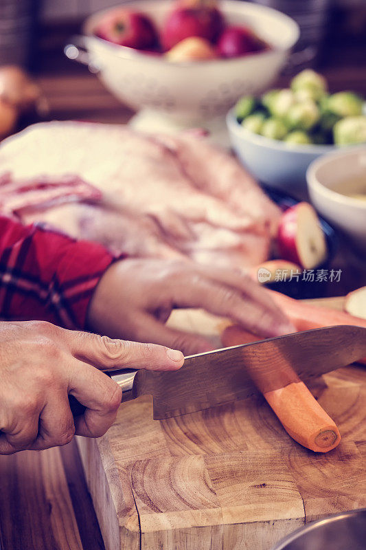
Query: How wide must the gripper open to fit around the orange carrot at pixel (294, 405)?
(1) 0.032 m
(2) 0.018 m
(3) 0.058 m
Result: 1
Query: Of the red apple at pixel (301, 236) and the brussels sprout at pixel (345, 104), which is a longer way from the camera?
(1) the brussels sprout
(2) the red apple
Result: 1
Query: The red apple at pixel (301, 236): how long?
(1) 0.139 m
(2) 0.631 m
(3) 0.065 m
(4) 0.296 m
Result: 3
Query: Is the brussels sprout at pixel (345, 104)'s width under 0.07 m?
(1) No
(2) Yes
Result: 2
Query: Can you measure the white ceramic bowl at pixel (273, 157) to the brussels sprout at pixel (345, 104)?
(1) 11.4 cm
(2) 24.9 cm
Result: 1
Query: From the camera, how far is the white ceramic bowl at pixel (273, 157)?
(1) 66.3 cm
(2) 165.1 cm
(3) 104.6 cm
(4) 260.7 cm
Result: 3
